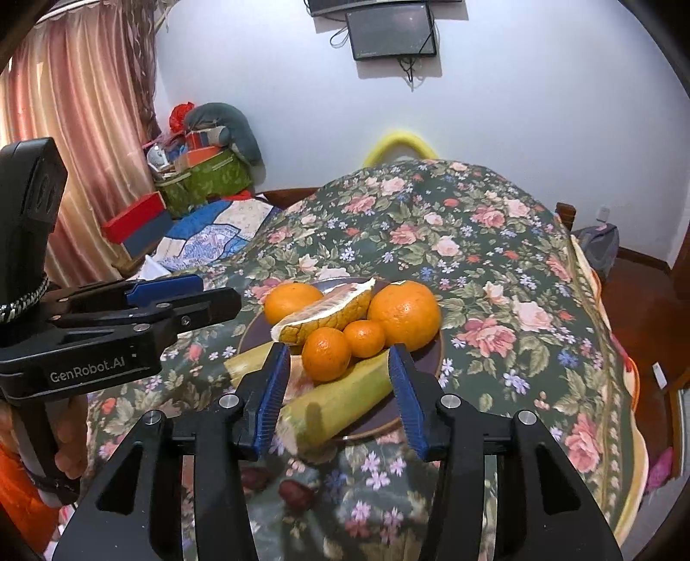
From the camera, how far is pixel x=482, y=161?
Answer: I'd estimate 110.6 centimetres.
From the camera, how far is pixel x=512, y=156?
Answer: I'd estimate 101.3 centimetres.
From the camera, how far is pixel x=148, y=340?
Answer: I'd estimate 7.6 centimetres.
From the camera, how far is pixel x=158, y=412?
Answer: I'd estimate 6.3 centimetres.
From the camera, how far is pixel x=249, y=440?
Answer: I'd estimate 6.2 centimetres.
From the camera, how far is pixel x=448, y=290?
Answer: I'd estimate 30.3 centimetres.
